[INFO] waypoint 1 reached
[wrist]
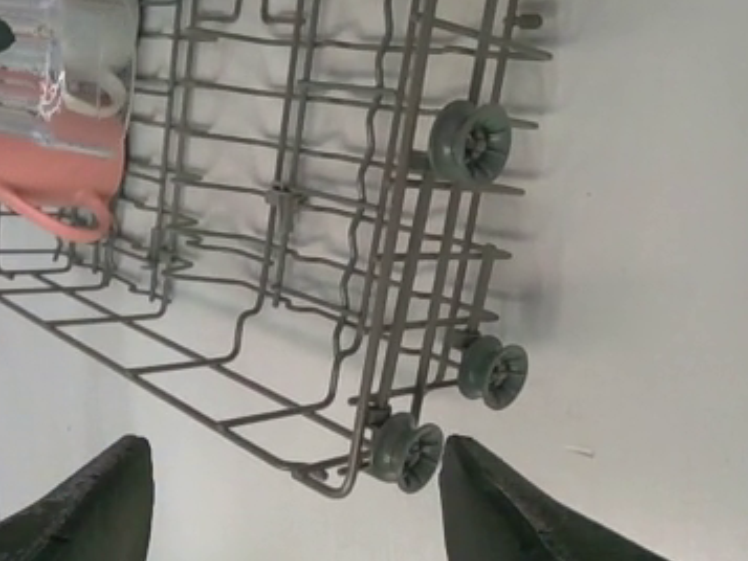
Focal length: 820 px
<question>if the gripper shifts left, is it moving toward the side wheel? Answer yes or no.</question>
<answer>no</answer>
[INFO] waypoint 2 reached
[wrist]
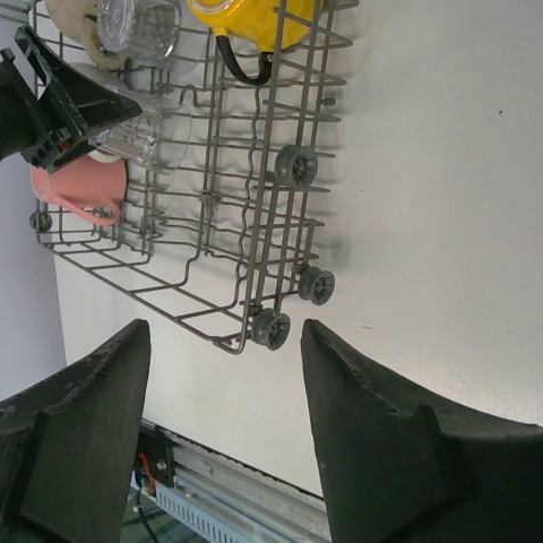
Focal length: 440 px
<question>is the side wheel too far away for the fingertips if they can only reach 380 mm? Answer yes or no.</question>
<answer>no</answer>
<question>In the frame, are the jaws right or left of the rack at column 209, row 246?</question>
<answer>right</answer>
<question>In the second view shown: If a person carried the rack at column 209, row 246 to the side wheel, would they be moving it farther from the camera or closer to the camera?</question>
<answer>closer</answer>
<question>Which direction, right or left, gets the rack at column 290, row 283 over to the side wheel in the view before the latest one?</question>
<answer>right</answer>
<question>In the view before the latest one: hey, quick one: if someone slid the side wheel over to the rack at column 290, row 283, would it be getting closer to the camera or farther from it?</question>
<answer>farther</answer>
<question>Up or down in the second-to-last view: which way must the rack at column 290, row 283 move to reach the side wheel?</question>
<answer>down</answer>
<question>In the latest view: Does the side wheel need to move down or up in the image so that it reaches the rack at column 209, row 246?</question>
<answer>up</answer>
